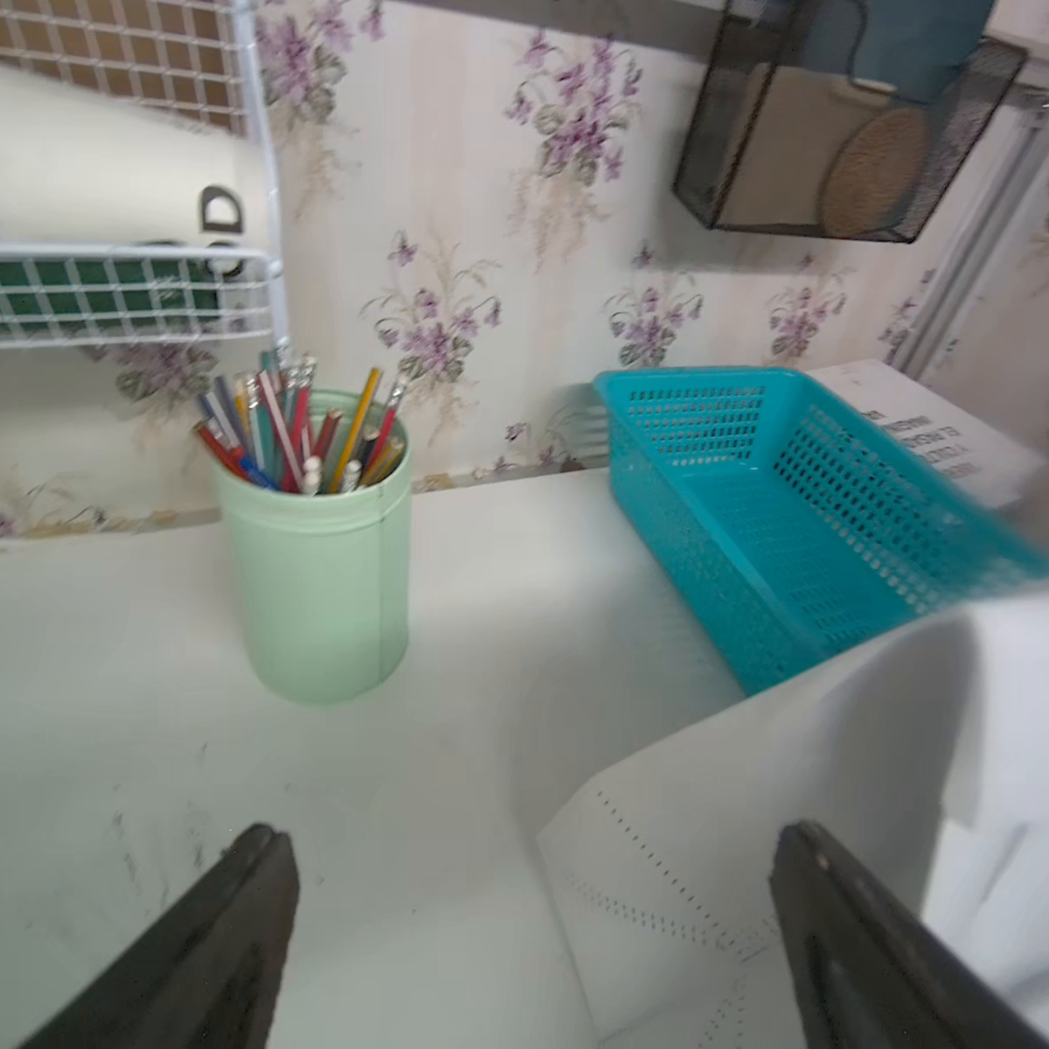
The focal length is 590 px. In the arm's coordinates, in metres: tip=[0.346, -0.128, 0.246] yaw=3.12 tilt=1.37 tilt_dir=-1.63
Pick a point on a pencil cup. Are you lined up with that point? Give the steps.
Pencil cup: pixel (319, 548)
Where the gripper would land if it went straight down: below the image
Gap right in the image: about -0.093 m
Gap up in the image: about 0.180 m
Image right, in the arm's axes = (cos(yaw), sin(yaw)) = (cos(3.12), sin(3.12)) = (-1.000, 0.022)
Image up, in the arm's axes = (-sin(yaw), cos(yaw)) = (-0.022, -1.000)
Move = gap right * image right + gap up * image up = -0.093 * (-1.000, 0.022) + 0.180 * (-0.022, -1.000) = (0.089, -0.182) m
New position = tip + move = (0.346, -0.128) + (0.089, -0.182) = (0.435, -0.310) m
Length of the move = sqrt(0.089^2 + (-0.182)^2) = 0.203 m
Lined up (within 0.02 m)? 0.203 >= 0.02, so no
